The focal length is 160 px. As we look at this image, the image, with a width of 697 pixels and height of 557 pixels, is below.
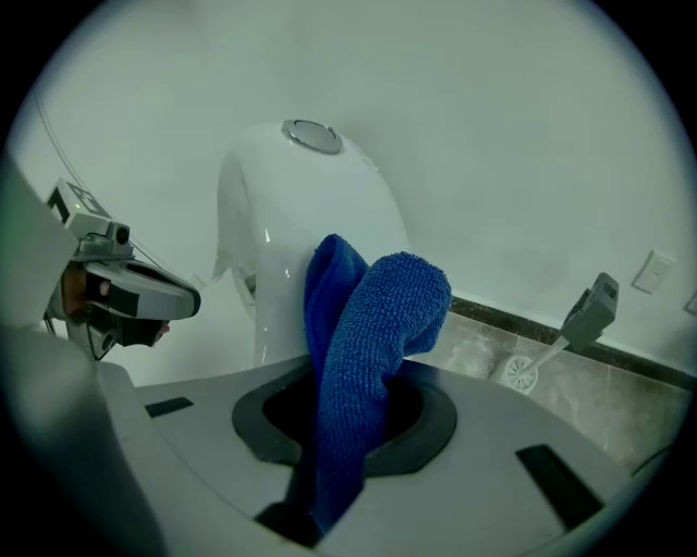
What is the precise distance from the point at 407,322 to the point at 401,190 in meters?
0.410

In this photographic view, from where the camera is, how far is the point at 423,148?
283 millimetres

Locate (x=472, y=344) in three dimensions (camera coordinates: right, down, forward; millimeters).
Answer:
(403, 228, 446)

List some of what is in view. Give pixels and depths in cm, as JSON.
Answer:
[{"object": "blue cloth", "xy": [365, 327], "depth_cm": 6.8}]

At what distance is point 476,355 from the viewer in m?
0.417

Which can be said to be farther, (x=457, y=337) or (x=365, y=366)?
(x=457, y=337)

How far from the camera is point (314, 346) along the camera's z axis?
81mm

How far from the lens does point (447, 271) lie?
0.457m

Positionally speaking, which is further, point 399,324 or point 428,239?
point 428,239

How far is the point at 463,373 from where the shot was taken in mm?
398

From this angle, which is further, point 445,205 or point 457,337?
point 457,337

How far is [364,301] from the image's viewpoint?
7.4 cm

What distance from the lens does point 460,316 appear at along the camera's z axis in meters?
0.529

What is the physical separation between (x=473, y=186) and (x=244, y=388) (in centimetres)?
43.3

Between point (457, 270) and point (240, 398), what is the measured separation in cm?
52.4

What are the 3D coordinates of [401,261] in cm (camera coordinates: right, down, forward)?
(2.7, -0.7, 8.2)

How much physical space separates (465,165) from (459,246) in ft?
0.650

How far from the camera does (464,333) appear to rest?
18.93 inches
